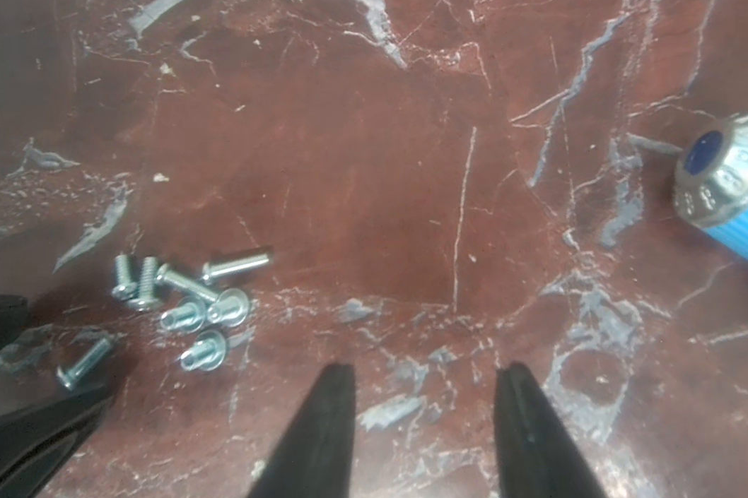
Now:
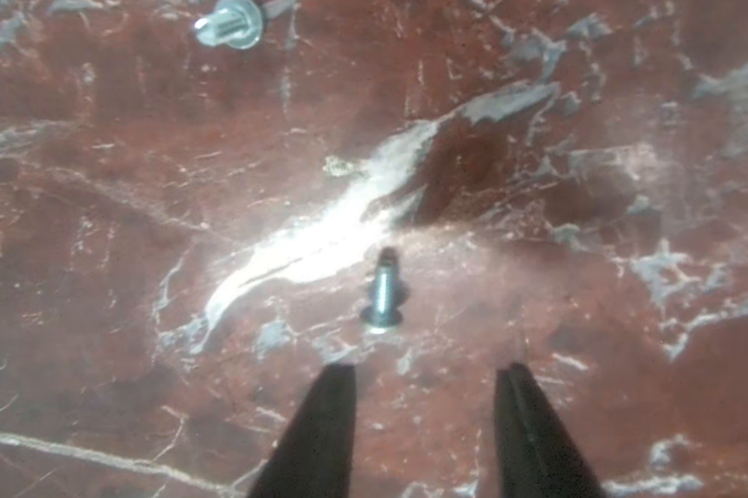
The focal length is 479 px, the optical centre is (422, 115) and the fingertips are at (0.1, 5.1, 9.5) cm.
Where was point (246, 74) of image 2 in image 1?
[206, 388]
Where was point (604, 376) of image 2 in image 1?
out of view
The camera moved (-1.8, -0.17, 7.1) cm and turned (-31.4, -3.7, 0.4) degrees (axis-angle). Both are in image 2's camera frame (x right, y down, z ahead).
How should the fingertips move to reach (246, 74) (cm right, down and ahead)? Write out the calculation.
In image 1: (206, 388)
Lens distortion: small, but non-square pixels can throw off triangulation
Depth by eye ≈ 11.8 cm
Right of the camera = (x − centre x) × depth / focal length = (246 − 422) × 11.8 / 479 = -4.3 cm
Down from the camera = (y − centre y) × depth / focal length = (74 − 115) × 11.8 / 479 = -1.0 cm
Offset = (right, down, depth) − fingertips = (-4.3, -1.0, 11.8) − (0.1, 5.1, 9.5) = (-4.4, -6.1, 2.3) cm
Between the fingers? no
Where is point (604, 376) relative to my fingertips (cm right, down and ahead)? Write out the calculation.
In image 1: out of view, so can't triangulate
Depth by eye ≈ 13.2 cm
Right of the camera ≈ 5.0 cm
Down from the camera ≈ 6.7 cm
Offset = (right, down, depth) − fingertips = (5.0, 6.7, 13.2) − (0.1, 5.1, 9.5) = (4.9, 1.6, 3.7) cm
Between the fingers? no
